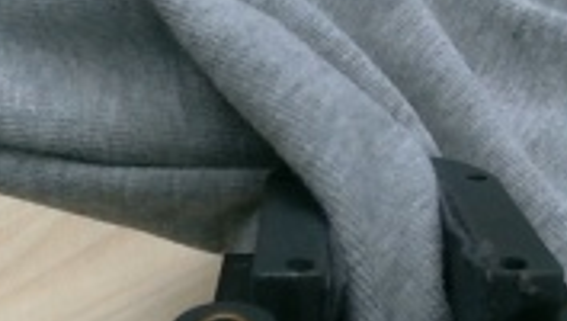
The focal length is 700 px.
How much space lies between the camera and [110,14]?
0.312 feet

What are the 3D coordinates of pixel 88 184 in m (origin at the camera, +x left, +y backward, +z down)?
(0.027, -0.098, 0.003)

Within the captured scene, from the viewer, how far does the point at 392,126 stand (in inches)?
3.79

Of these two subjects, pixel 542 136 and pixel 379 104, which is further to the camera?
pixel 542 136

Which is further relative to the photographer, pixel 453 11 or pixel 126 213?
pixel 453 11

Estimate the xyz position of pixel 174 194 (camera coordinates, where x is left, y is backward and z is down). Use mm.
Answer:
(15, -101, 5)

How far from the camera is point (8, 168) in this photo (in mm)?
97

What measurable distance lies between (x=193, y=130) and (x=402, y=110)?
0.101 ft

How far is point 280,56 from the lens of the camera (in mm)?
92

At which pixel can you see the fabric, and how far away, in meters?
(539, 43), 0.127 meters

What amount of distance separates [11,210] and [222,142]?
0.609ft

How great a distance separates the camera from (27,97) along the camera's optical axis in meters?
0.095

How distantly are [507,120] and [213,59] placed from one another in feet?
0.193

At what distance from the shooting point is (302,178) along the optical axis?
0.091 meters

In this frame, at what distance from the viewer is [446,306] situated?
88 mm

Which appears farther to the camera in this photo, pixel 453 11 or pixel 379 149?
pixel 453 11

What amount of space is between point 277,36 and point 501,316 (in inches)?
1.82

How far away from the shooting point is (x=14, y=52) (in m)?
0.097
